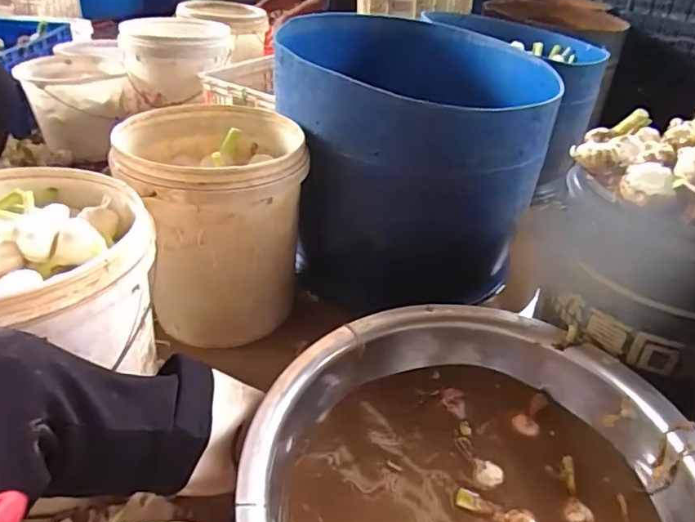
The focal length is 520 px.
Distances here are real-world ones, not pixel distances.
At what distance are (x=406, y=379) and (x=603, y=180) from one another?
445 millimetres

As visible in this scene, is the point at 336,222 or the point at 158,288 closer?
the point at 158,288

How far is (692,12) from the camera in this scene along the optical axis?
6.604ft

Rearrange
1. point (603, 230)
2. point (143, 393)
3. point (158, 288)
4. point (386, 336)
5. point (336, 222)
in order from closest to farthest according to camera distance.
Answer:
point (143, 393) < point (603, 230) < point (386, 336) < point (158, 288) < point (336, 222)

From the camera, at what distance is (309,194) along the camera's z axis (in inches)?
41.93

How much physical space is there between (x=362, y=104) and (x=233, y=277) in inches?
14.81

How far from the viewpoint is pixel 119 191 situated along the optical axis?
0.759 meters

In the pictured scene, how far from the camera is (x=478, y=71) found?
4.636 ft

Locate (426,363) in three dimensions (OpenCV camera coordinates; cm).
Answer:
(13.5, 17.0, 87.6)

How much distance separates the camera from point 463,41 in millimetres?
1378

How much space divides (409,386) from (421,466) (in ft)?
0.460

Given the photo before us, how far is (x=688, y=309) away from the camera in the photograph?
688 millimetres

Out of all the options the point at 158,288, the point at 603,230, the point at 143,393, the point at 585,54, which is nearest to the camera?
the point at 143,393

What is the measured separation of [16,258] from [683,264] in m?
0.848

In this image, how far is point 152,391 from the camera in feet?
1.988

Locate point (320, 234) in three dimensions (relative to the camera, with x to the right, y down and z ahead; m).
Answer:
(-0.056, -0.061, 1.147)

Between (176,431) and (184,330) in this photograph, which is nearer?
(176,431)

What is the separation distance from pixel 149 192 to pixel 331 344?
36.7 cm

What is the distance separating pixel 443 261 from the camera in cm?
116.6

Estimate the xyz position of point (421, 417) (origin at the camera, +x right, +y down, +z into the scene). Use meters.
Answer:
(0.115, 0.236, 0.801)

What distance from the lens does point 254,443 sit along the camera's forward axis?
25.09 inches

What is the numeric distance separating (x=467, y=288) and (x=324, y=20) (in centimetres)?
78.6

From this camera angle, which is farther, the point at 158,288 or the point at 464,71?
the point at 464,71
